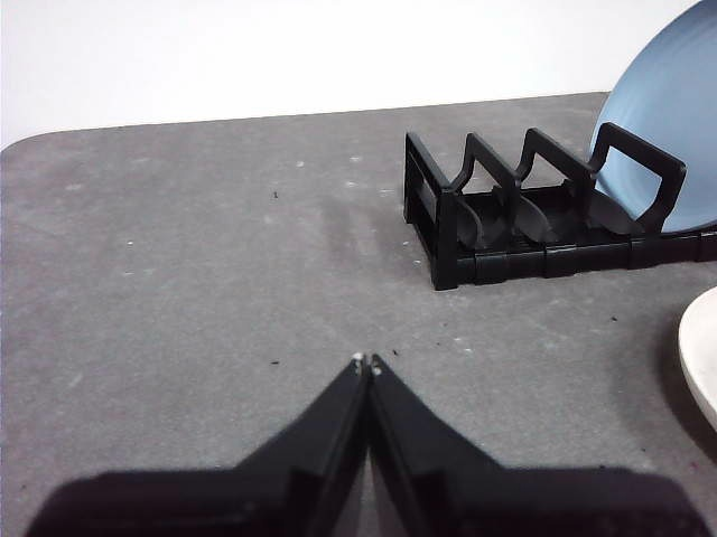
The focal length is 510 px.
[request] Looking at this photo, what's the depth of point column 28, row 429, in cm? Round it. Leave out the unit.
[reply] 27
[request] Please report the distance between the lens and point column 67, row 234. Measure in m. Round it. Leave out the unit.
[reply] 0.45
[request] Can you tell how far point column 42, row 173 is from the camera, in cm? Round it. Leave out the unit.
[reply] 57
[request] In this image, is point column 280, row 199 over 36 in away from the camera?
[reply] no
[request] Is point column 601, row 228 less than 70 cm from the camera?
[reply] yes
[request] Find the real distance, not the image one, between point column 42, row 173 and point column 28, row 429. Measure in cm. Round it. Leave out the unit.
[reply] 40
